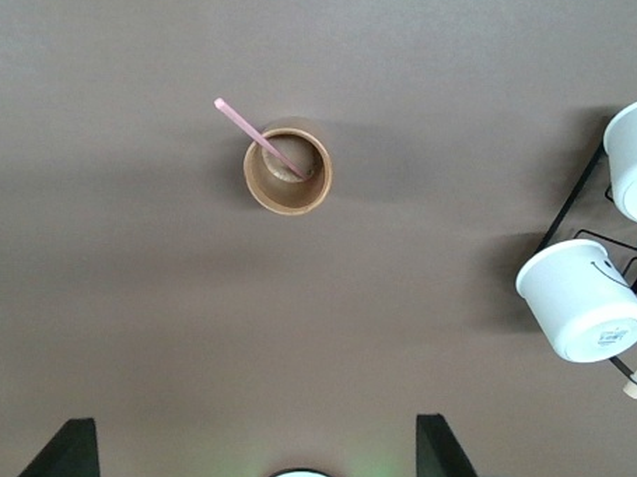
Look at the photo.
Camera distance of pixel x=3, y=462? No need to be exact. Reply in plain English. The depth is 74 cm.
Camera distance of pixel x=226, y=270? No need to be exact. Reply in plain English. The depth is 65 cm.
Camera distance of pixel x=452, y=2? No need to be exact. Reply in plain English. The depth is 56 cm.
Camera distance of pixel x=23, y=18? No need to be exact. Reply in plain English. The depth is 56 cm.
